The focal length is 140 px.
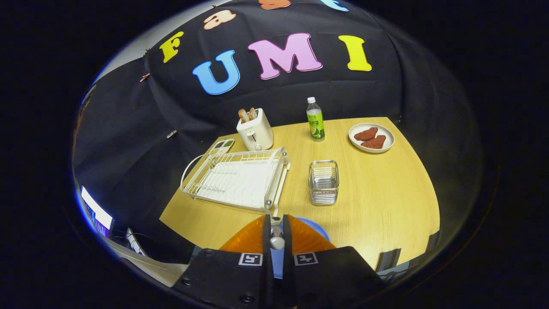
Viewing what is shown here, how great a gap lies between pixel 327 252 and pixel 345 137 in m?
0.57

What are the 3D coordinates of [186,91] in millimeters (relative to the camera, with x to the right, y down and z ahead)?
(-644, -549, 710)

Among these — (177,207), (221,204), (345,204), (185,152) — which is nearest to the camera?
(345,204)

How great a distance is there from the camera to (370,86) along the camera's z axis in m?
0.56

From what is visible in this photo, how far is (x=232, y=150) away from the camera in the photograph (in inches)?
28.95

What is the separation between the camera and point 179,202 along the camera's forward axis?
53.3 cm

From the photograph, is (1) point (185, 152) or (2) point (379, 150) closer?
(2) point (379, 150)

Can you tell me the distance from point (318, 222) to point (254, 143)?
0.44 metres

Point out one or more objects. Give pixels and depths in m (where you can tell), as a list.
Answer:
- small metal basket [323,182]: 0.390 m
- green-labelled bottle [315,120]: 0.503 m
- blue plate [316,228]
- white wire dish rack [238,178]
- wooden table [386,193]: 0.299 m
- thin metal spoon [276,242]: 0.094 m

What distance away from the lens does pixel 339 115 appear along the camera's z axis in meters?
0.75

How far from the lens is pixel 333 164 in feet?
1.18

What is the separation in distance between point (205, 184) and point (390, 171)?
2.397 feet

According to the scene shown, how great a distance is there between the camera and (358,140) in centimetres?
49.3

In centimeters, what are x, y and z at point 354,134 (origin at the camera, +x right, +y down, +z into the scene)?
(31.7, -12.3, 52.2)

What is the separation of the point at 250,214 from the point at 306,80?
74.7 cm

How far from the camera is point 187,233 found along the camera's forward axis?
379 mm

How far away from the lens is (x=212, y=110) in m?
0.83

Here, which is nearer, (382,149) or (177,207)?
(382,149)
